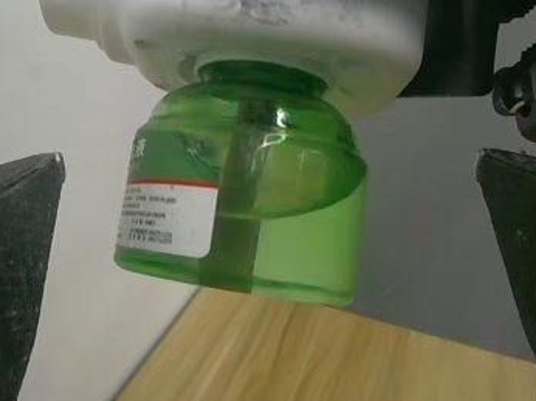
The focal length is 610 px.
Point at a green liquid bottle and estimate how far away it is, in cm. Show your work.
Pixel: (245, 192)
Endpoints: (130, 158), (366, 195)
Size in the image = √((366 - 130)² + (195 - 158)²) = 239 px
Physical size ≈ 4.0 cm
Distance = focal length · physical size / size in the image = 610 · 4.0 / 239 = 10.2 cm
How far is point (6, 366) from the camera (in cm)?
7.5
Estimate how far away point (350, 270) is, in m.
0.101
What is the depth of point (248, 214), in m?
0.093
